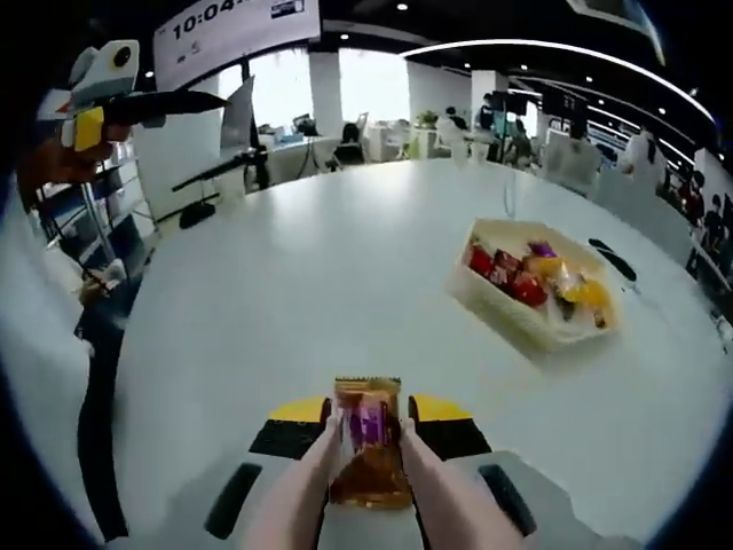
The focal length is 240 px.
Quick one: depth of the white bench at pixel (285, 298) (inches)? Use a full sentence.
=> The camera sees the white bench at pixel (285, 298) at a depth of 8.9 inches.
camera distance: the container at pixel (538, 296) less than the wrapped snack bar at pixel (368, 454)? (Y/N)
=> N
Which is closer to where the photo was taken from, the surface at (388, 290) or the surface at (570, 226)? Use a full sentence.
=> Of the surface at (388, 290) and the surface at (570, 226), the one in front from the camera's view is the surface at (388, 290).
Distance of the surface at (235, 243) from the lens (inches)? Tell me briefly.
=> The scene depth at the surface at (235, 243) is 12.9 inches.
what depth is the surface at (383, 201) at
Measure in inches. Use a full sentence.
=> From the lens, the surface at (383, 201) is about 16.7 inches away.
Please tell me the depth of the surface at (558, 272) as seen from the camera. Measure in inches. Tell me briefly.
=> The surface at (558, 272) sits 7.3 inches from the camera.
